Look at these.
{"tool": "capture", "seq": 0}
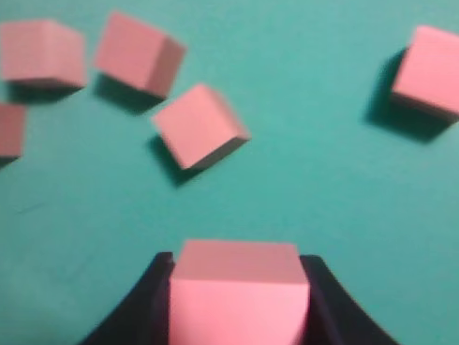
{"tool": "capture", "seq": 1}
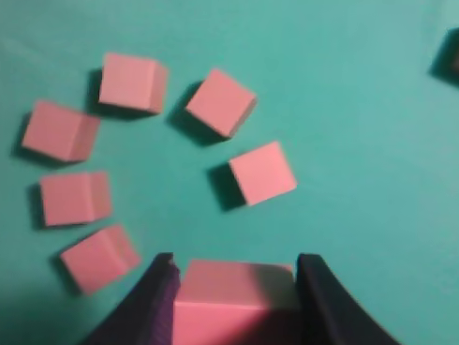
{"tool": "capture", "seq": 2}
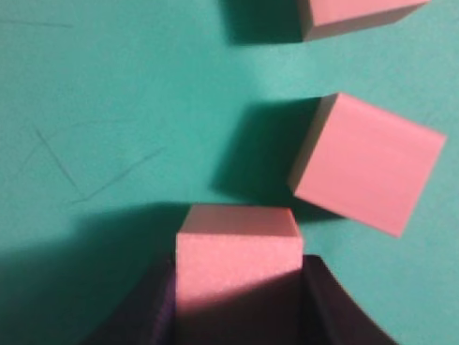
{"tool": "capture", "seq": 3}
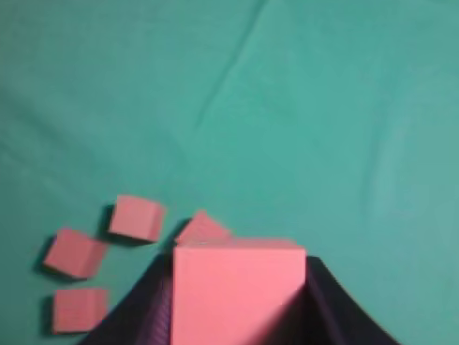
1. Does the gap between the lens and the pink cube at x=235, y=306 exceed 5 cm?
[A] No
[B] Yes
B
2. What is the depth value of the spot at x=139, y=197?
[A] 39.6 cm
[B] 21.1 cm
A
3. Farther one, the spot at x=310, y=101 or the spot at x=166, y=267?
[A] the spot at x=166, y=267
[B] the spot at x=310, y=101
B
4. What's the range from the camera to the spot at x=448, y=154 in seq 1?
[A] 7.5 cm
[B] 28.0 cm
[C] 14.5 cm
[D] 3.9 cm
B
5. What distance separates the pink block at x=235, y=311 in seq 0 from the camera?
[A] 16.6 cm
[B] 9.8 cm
B
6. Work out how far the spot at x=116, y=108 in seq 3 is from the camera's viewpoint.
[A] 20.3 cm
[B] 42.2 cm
B
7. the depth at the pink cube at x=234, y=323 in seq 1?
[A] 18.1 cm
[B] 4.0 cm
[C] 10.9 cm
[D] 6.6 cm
C
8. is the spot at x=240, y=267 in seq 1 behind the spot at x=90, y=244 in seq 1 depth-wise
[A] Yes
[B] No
B
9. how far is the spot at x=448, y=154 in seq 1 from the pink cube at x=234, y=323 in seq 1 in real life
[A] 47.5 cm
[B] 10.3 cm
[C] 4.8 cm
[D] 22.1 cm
D
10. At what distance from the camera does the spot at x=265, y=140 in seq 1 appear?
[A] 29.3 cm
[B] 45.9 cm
A
